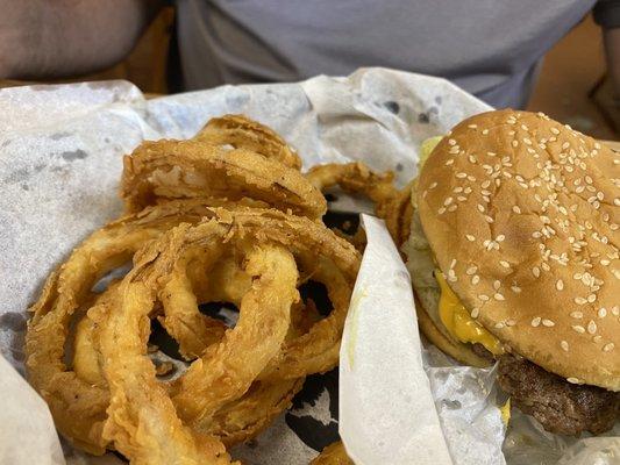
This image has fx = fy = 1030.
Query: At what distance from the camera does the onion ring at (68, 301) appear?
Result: The depth of the onion ring at (68, 301) is 36.6 centimetres.
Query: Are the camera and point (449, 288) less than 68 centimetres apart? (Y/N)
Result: Y.
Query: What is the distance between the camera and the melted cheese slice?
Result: In this image, the depth of the melted cheese slice is roughly 37.0 centimetres.
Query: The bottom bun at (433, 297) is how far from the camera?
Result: The bottom bun at (433, 297) lies at roughly 38.8 centimetres from the camera.
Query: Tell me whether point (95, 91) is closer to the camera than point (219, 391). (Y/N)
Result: N.
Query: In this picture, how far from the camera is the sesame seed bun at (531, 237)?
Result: As far as I can tell, the sesame seed bun at (531, 237) is 36.4 centimetres from the camera.
